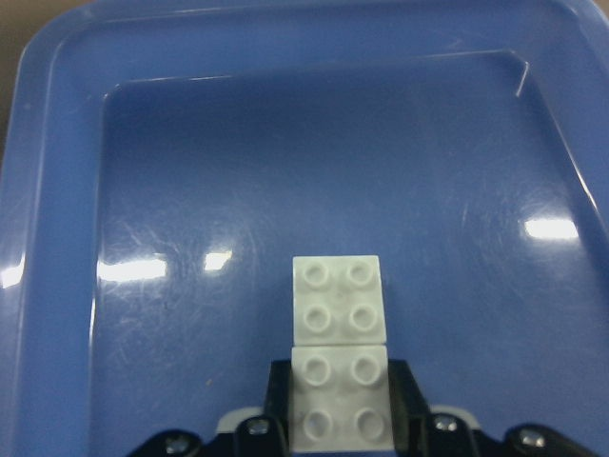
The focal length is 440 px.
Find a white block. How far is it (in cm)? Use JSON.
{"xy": [339, 309], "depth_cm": 15.5}
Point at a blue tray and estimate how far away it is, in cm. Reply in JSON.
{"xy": [197, 143], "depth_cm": 20.6}
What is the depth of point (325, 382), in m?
0.141
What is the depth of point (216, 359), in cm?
16.6
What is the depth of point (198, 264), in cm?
18.2
